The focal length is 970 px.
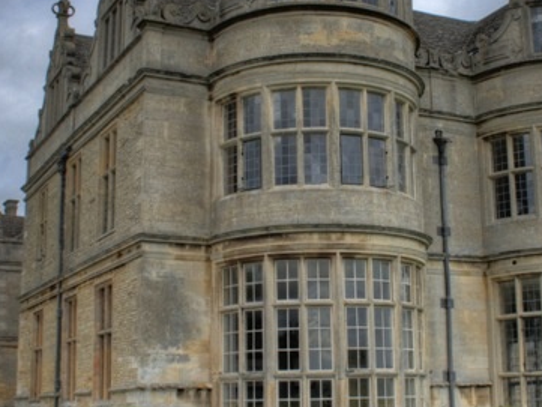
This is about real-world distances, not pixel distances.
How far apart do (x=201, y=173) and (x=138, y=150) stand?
160cm

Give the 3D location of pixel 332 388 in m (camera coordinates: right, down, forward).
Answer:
(1.34, 3.97, 21.04)

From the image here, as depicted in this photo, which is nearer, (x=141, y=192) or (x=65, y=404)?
(x=141, y=192)

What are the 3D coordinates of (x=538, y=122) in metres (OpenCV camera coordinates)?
(7.31, -2.22, 26.08)

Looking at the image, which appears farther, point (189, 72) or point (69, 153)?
point (69, 153)

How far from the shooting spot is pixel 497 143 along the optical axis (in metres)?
27.0

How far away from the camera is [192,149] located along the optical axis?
23906mm

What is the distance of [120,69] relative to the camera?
26.2 meters

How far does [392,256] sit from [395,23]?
19.2 feet

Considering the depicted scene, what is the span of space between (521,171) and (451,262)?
315cm

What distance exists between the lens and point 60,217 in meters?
30.8

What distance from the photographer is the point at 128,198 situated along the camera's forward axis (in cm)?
2424

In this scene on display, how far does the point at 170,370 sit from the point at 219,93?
6.66 m

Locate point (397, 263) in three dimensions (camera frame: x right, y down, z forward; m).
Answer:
(2.89, 1.38, 22.18)

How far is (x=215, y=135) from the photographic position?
23.8 m

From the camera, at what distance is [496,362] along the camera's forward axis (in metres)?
25.9

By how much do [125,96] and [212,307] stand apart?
6006 mm

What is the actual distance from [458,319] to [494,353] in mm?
1334

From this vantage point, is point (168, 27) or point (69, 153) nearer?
point (168, 27)

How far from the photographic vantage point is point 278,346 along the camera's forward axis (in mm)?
21458

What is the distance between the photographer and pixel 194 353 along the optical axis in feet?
75.2
